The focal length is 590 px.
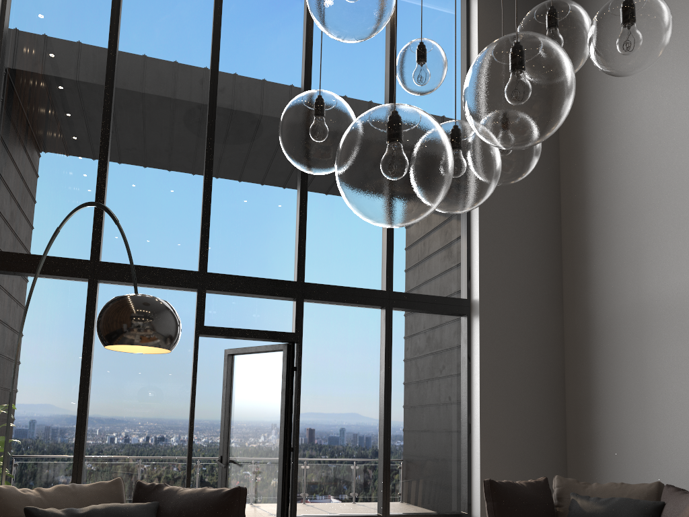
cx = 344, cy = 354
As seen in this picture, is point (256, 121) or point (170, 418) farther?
point (256, 121)

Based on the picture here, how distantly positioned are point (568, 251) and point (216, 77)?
3735 millimetres

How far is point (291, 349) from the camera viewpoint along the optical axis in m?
5.28

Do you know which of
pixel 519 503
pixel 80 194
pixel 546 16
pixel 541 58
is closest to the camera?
pixel 541 58

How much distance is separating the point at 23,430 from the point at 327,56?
436cm

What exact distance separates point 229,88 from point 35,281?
2.85 metres

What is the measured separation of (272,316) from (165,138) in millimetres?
1812

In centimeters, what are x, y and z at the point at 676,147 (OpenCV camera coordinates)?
(266, -166, 471)

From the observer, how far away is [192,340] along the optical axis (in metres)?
5.03

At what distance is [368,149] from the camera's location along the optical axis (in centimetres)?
109

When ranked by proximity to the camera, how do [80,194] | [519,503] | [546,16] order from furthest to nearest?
[80,194] > [519,503] > [546,16]

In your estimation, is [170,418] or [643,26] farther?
[170,418]

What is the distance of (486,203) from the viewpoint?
5783 millimetres

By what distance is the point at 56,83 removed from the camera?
4.94 m

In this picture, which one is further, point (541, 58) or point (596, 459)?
point (596, 459)

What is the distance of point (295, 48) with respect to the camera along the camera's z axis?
565 cm

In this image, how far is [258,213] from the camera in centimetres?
534

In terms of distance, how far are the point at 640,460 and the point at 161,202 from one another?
180 inches

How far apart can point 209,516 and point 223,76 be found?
162 inches

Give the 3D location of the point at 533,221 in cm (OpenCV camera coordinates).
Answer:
(190, -134, 593)

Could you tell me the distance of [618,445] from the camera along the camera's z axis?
510cm

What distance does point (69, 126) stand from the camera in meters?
4.94

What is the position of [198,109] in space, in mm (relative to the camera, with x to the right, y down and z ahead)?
(-1314, -2199, 5287)
